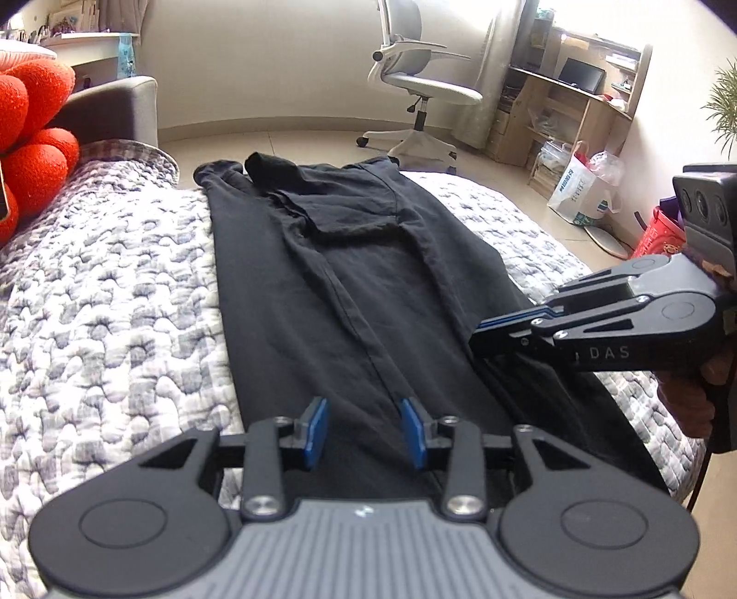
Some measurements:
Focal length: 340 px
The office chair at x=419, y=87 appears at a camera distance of 133 centimeters.
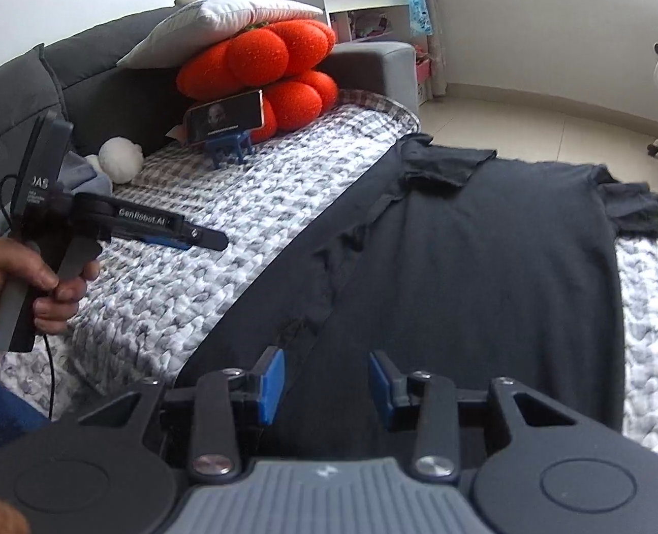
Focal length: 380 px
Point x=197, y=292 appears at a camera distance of 38 centimeters.
